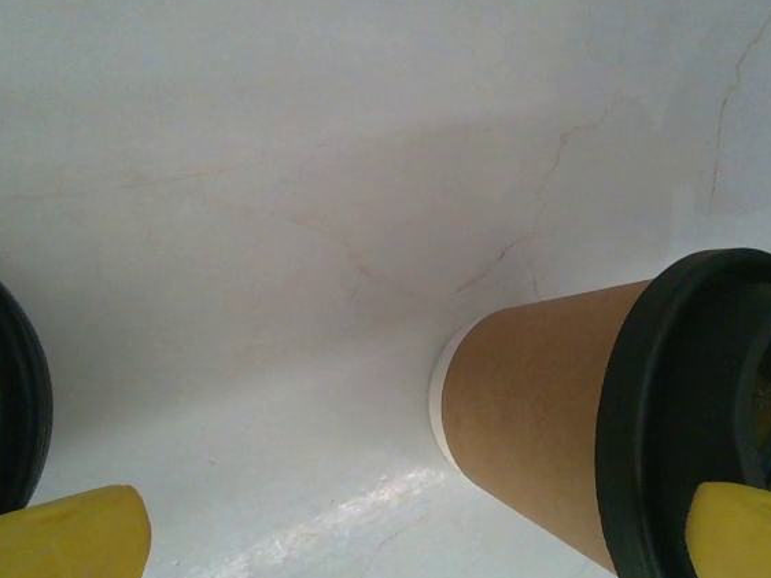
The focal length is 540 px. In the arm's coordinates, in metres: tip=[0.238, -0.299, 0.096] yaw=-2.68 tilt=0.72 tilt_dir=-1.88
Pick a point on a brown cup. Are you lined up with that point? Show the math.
Brown cup: pixel (543, 397)
Where the gripper would land, going straight down: (279, 442)
Error right in the image ≈ 0.043 m
Error up in the image ≈ 0.017 m
Image right, in the arm's axes = (cos(yaw), sin(yaw)) = (cos(-2.68), sin(-2.68)) = (-0.895, -0.445)
Image up, in the arm's axes = (-sin(yaw), cos(yaw)) = (0.445, -0.895)
Move = error right × image right + error up × image up = 0.043 × (-0.895, -0.445) + 0.017 × (0.445, -0.895) = (-0.031, -0.034) m
Target = tip + move = (0.238, -0.299) + (-0.031, -0.034) = (0.207, -0.333) m
Distance to move = √((-0.031)² + (-0.034)²) = 0.046 m
Lined up (within 0.02 m)? 0.046 ≥ 0.02, so no
